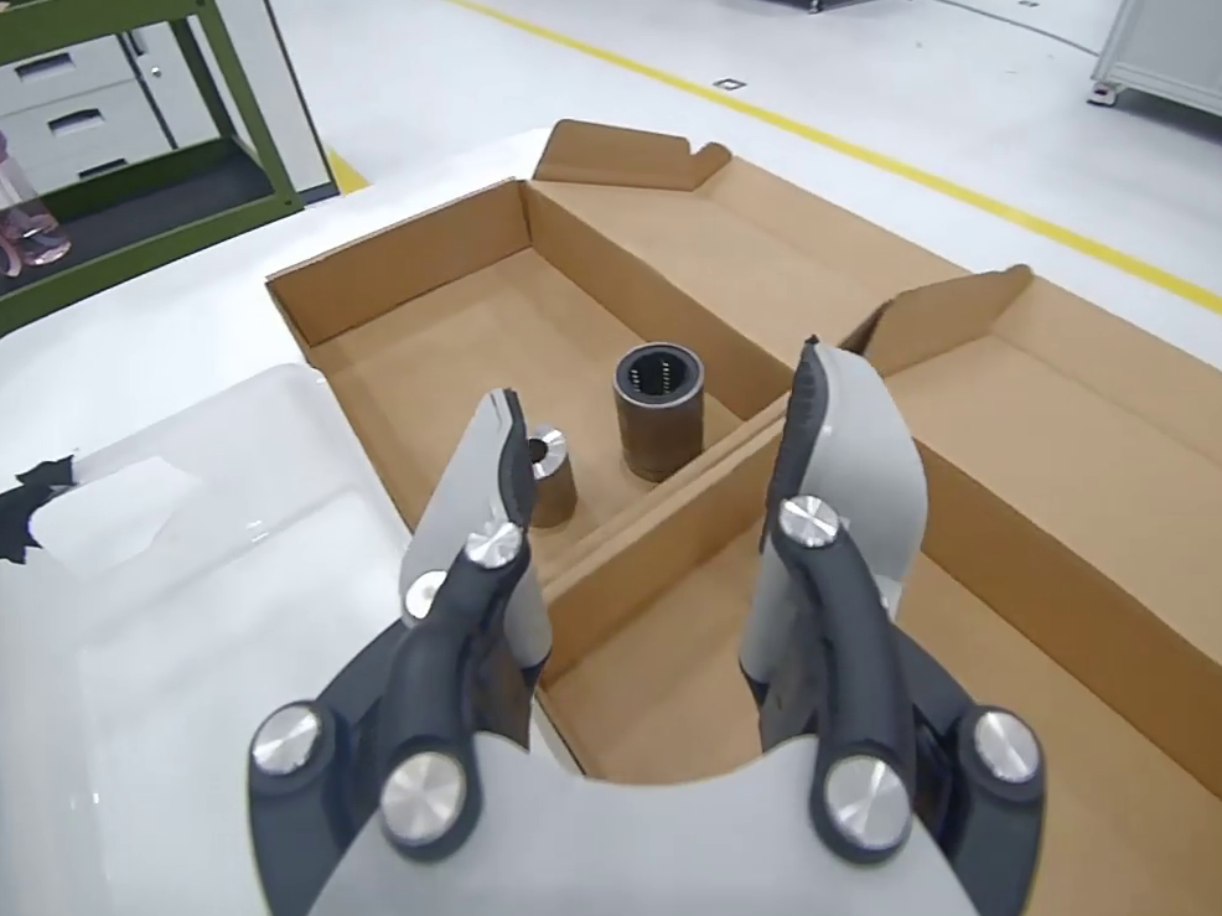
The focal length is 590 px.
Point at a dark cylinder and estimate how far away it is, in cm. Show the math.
Location: (657, 409)
Endpoints: (616, 412), (703, 412)
Apparent size = 703 - 616 = 87 px
Physical size ≈ 4.8 cm
Depth = focal length × physical size / apparent size = 590 × 4.8 / 87 = 32.6 cm
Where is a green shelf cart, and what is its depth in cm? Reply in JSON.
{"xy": [148, 213], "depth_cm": 98.0}
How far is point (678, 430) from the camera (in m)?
0.335
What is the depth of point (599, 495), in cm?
36.3
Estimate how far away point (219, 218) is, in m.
0.888
